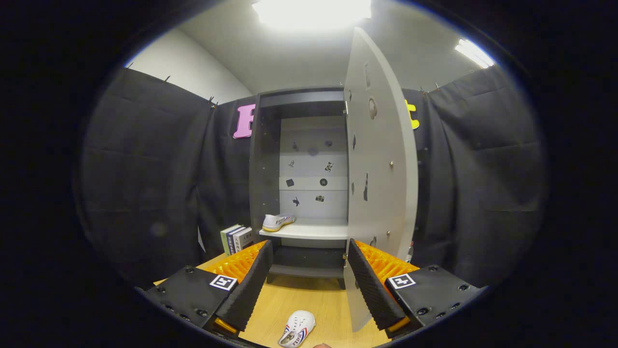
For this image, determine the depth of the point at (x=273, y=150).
68.2 centimeters.
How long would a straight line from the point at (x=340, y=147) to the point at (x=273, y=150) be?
32.0 centimeters.
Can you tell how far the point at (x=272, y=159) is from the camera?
67.7 centimeters.
